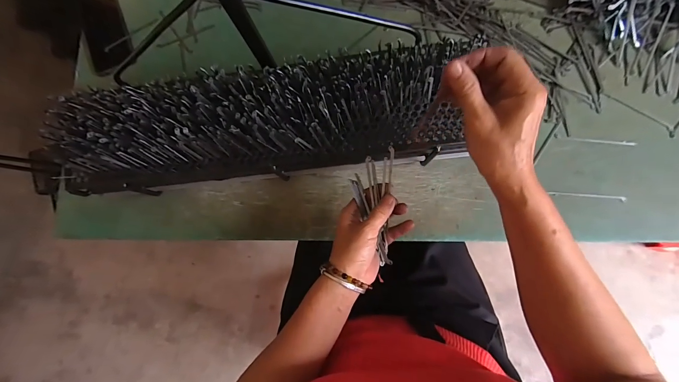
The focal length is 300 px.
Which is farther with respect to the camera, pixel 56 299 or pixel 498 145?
pixel 56 299

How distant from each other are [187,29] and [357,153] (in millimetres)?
409

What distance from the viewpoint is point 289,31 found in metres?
0.503

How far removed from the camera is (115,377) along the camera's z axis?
1099 mm

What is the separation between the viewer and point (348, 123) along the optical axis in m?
0.401

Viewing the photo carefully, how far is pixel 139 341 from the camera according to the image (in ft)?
3.638

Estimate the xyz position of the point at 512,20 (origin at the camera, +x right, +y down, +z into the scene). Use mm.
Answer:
(281, -277, 492)

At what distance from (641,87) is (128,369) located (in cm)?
160.7

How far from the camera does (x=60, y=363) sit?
3.868 ft

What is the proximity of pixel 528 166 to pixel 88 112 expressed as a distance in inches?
20.34

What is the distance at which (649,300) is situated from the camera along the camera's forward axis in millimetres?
944

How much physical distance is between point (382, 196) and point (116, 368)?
1.291m

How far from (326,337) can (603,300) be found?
0.269 metres

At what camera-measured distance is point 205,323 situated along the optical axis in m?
1.060

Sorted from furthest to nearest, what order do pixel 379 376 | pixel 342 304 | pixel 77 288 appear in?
pixel 77 288, pixel 342 304, pixel 379 376

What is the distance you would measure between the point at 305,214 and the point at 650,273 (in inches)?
46.13

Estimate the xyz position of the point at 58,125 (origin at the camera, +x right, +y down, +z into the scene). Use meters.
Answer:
(-0.365, -0.085, 0.394)

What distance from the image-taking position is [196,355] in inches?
42.31

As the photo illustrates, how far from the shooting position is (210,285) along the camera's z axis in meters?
1.087

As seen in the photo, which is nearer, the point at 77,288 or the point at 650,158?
the point at 650,158

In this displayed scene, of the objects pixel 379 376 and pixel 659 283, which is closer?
pixel 379 376

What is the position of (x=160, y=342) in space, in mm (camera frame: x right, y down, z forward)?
(-662, 559, 1118)

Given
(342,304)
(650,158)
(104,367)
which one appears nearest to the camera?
(342,304)
